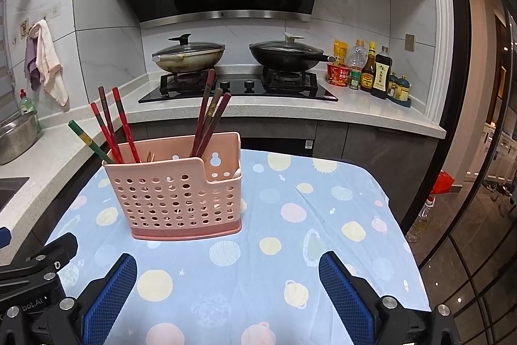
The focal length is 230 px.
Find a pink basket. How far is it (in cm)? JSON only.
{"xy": [176, 197], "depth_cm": 29.5}
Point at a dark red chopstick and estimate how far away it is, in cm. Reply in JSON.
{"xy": [221, 108], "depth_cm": 22.9}
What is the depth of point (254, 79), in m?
0.944
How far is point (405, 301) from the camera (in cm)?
22.7
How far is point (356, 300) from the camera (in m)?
0.065
